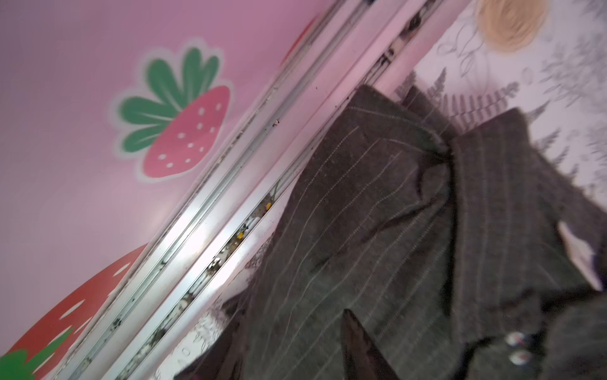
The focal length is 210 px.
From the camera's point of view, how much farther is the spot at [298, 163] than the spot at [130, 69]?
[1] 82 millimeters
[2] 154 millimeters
1

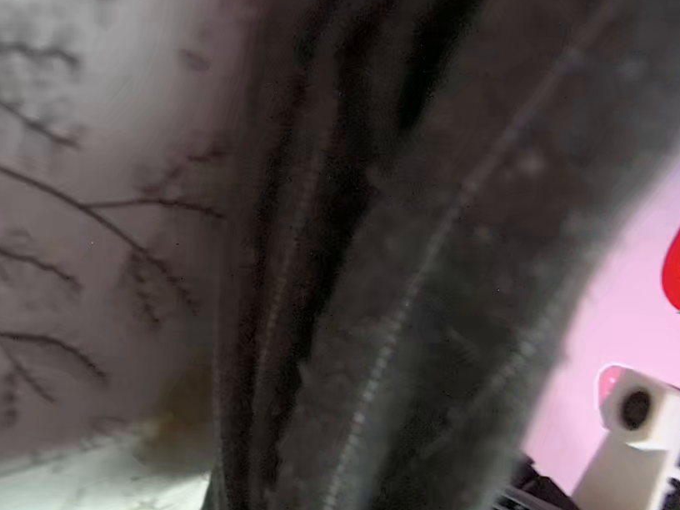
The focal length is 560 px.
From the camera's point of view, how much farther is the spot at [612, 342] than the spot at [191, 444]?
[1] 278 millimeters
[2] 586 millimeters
2

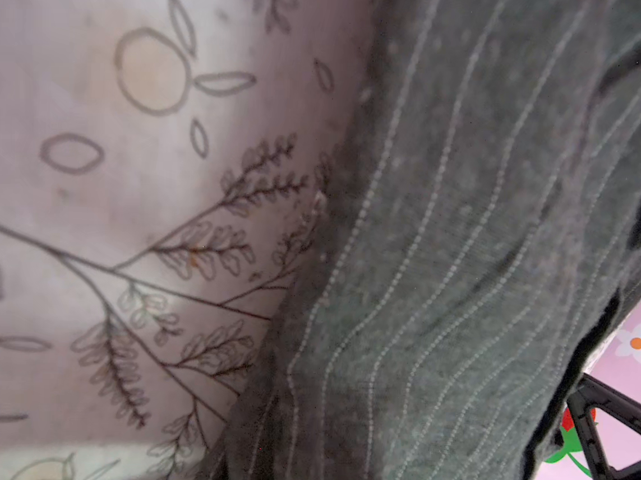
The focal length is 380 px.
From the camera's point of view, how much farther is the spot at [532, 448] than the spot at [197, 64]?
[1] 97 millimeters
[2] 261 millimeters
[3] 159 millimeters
1

